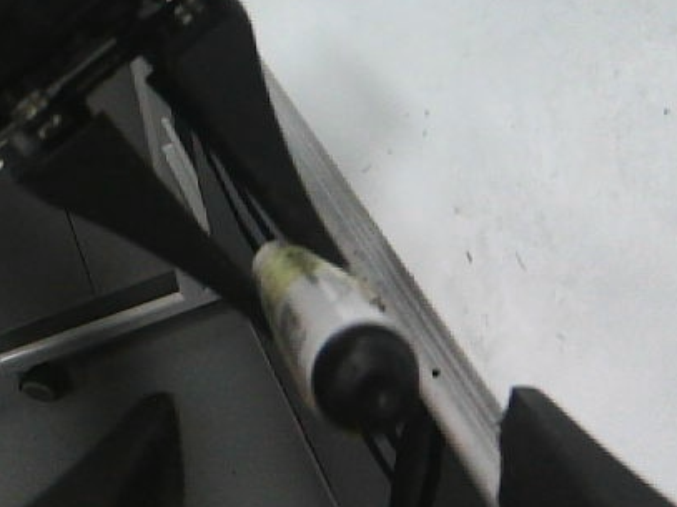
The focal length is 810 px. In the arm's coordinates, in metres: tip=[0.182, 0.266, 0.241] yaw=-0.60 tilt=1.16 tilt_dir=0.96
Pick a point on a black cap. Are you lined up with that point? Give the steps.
Black cap: at (358, 368)
Spot straight below the gripper: (353, 451)
Gap right in the image ≈ 0.001 m
Gap up in the image ≈ 0.008 m
Image right, in the arm's axes = (cos(yaw), sin(yaw)) = (cos(-0.60), sin(-0.60)) = (0.825, -0.565)
Image up, in the arm's axes = (-sin(yaw), cos(yaw)) = (0.565, 0.825)
Move = gap right × image right + gap up × image up = 0.001 × (0.825, -0.565) + 0.008 × (0.565, 0.825) = (0.005, 0.006) m
Target = tip + move = (0.182, 0.266) + (0.005, 0.006) = (0.187, 0.272) m
Length of the move = √(0.005² + 0.006²) = 0.008 m
Lined up (within 0.02 m)? 0.008 < 0.02, so yes
